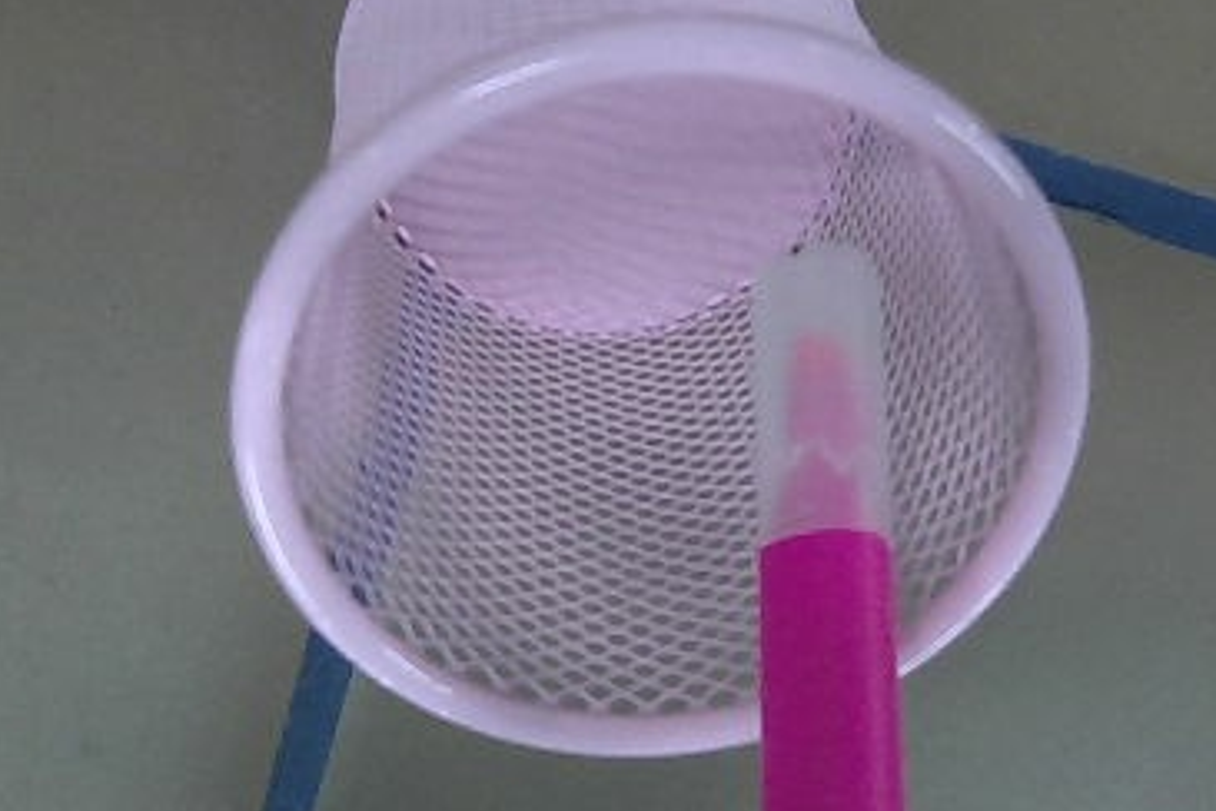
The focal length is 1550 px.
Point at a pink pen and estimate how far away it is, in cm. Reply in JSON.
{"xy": [835, 666], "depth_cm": 15.4}
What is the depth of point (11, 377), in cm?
25.5
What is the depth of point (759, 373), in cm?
17.1
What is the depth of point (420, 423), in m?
0.213
